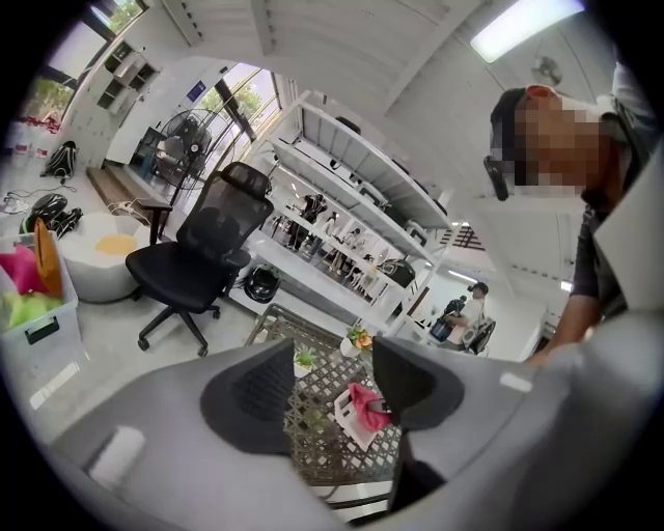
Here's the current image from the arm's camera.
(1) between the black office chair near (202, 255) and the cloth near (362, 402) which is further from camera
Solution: Looks like the black office chair.
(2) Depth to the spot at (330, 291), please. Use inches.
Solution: Maybe 57.7 inches.
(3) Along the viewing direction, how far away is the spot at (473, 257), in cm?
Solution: About 358.2 centimetres.
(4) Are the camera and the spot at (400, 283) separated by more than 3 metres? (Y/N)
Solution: N
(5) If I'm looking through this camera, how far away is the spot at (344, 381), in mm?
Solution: Approximately 467 millimetres.
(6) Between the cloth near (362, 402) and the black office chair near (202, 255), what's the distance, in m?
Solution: Around 1.159 metres.
